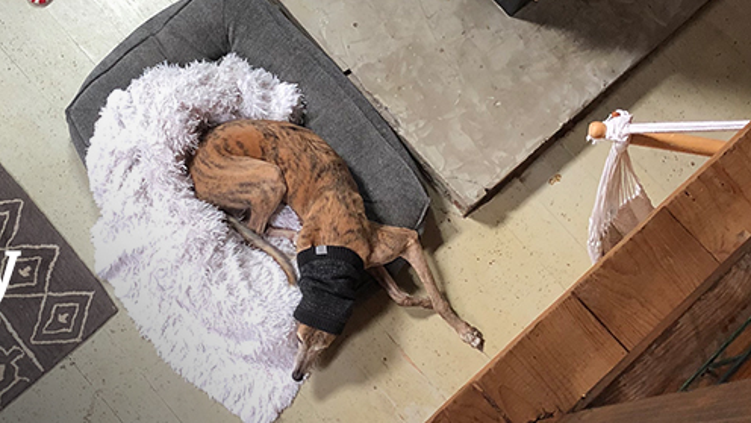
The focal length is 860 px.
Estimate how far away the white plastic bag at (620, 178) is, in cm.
217.6
